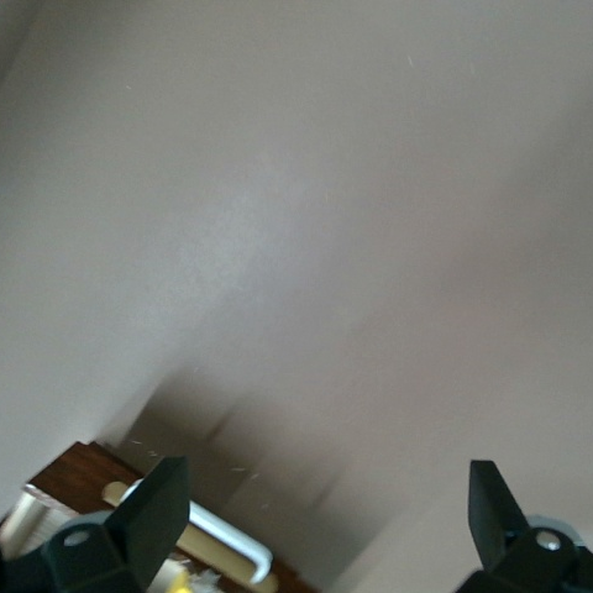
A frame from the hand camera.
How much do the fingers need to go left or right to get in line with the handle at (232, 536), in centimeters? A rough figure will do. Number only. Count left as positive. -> +12
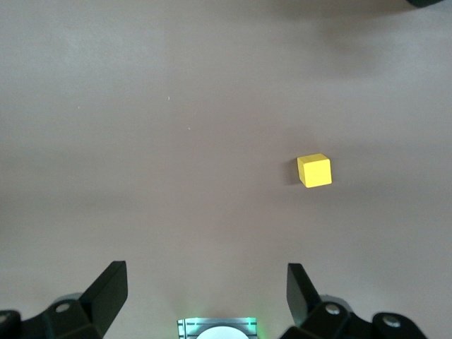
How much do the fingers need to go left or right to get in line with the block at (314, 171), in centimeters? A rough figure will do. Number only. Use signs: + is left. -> -18
